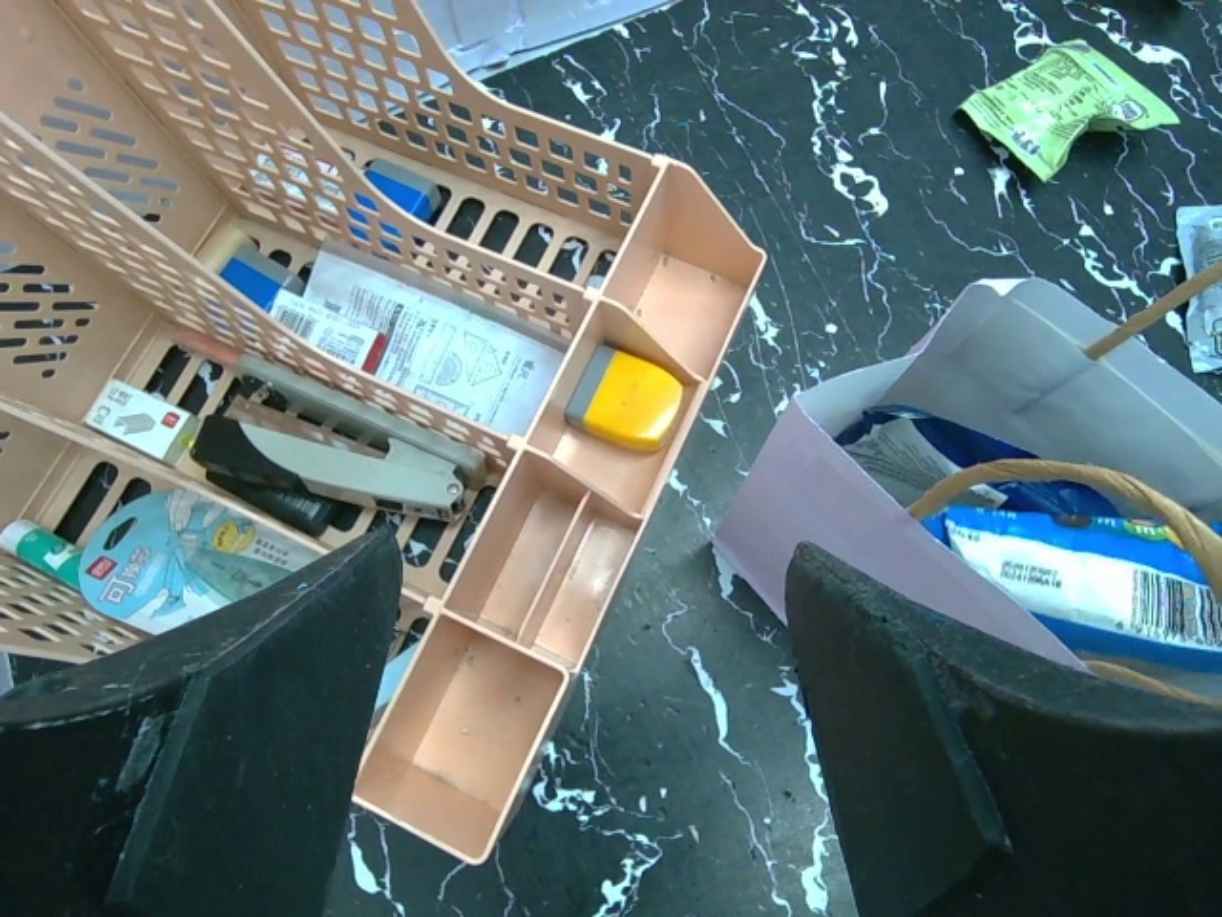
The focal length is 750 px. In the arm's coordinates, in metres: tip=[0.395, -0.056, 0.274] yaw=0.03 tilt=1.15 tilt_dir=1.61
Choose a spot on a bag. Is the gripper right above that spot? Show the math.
Bag: pixel (1020, 363)
Spot straight below the gripper: (604, 634)
Offset right in the image ≈ 0.136 m
Offset up in the image ≈ 0.076 m
Image right, in the arm's axes = (cos(yaw), sin(yaw)) = (cos(0.03), sin(0.03)) = (1.000, 0.030)
Image up, in the arm's axes = (-sin(yaw), cos(yaw)) = (-0.030, 1.000)
Move = offset right × image right + offset up × image up = 0.136 × (1.000, 0.030) + 0.076 × (-0.030, 1.000) = (0.134, 0.080) m
Target = tip + move = (0.395, -0.056) + (0.134, 0.080) = (0.529, 0.024) m
Distance to move = √(0.134² + 0.080²) = 0.156 m
Lined up (within 0.02 m)? 0.156 ≥ 0.02, so no
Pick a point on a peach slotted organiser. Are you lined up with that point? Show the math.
Peach slotted organiser: pixel (167, 142)
Spot straight below the gripper: (604, 634)
Offset right in the image ≈ -0.235 m
Offset up in the image ≈ 0.250 m
Image right, in the arm's axes = (cos(yaw), sin(yaw)) = (cos(0.03), sin(0.03)) = (1.000, 0.030)
Image up, in the arm's axes = (-sin(yaw), cos(yaw)) = (-0.030, 1.000)
Move = offset right × image right + offset up × image up = -0.235 × (1.000, 0.030) + 0.250 × (-0.030, 1.000) = (-0.242, 0.243) m
Target = tip + move = (0.395, -0.056) + (-0.242, 0.243) = (0.153, 0.187) m
Distance to move = √((-0.242)² + 0.243²) = 0.343 m
Lined up (within 0.02 m)? 0.343 ≥ 0.02, so no
